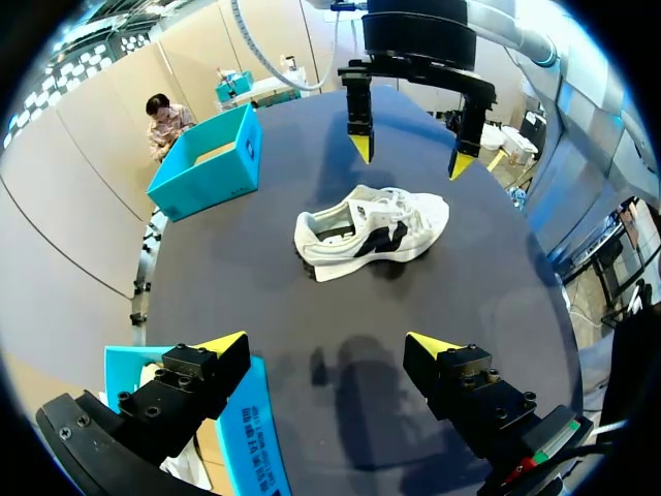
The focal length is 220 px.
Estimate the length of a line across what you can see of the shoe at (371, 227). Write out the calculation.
True span ~ 12.8 cm
Endpoints: (362, 185), (379, 260)
Apparent span = sqrt((379 - 362)**2 + (260 - 185)**2) = 77 px
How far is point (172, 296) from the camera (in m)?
0.413
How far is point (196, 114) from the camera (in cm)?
213.4
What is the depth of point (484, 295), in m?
0.315
